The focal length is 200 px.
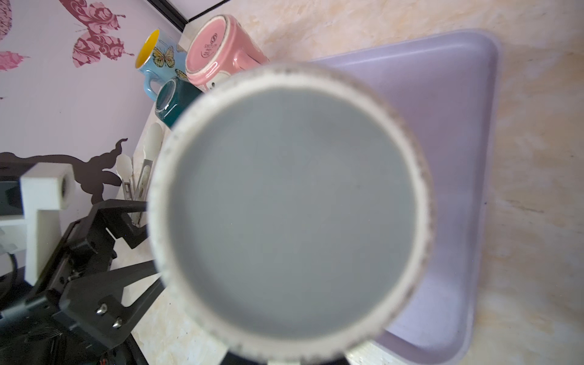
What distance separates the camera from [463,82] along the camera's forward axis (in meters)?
0.19

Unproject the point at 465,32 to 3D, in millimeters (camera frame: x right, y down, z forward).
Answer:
(175, -129, 197)

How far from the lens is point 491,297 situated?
14.6cm

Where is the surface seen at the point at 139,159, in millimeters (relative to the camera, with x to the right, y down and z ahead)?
(-402, -41, 565)

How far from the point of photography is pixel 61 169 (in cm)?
16.9

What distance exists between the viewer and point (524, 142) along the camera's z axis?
0.16 m

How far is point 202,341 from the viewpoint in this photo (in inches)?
10.73

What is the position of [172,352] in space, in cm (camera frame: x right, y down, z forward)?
(-16.1, 23.9, 29.5)

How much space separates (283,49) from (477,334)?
0.40 metres

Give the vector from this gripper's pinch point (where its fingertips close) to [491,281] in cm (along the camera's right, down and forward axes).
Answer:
(14.9, 2.1, 5.3)

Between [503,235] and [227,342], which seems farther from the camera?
[503,235]

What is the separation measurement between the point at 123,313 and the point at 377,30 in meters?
0.40

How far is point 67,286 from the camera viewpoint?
155 mm

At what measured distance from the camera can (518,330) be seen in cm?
13.6

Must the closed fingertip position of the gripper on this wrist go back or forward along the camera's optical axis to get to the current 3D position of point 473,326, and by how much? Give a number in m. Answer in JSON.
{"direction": "forward", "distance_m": 0.048}

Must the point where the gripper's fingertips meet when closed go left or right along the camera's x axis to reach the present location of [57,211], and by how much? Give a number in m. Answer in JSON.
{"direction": "left", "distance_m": 0.199}

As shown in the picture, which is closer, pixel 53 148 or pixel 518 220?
pixel 518 220

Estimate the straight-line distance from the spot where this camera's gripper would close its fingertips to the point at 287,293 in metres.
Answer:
0.03

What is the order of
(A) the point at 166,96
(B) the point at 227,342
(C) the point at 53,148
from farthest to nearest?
(C) the point at 53,148
(A) the point at 166,96
(B) the point at 227,342

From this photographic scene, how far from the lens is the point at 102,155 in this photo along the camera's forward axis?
60.1cm

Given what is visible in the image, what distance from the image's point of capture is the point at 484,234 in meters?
0.16

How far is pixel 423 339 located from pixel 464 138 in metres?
0.16

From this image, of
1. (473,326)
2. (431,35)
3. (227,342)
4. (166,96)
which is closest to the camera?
(227,342)

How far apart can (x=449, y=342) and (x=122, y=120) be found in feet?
2.70

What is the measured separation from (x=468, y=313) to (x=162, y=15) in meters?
0.94
